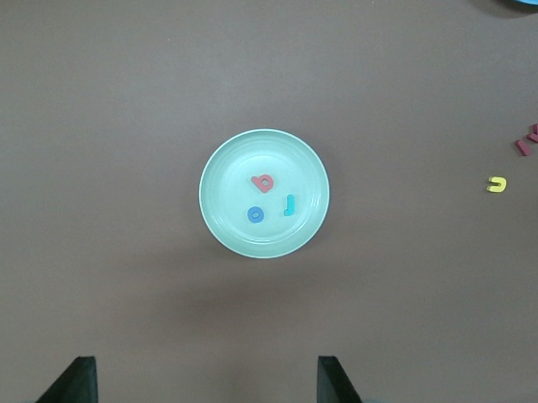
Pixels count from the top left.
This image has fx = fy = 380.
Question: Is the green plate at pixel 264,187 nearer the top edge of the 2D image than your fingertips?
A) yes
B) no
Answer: A) yes

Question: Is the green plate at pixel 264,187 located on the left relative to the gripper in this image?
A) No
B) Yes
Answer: A) No

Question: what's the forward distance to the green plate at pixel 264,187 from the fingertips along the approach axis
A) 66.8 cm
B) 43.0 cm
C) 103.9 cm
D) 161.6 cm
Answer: B) 43.0 cm

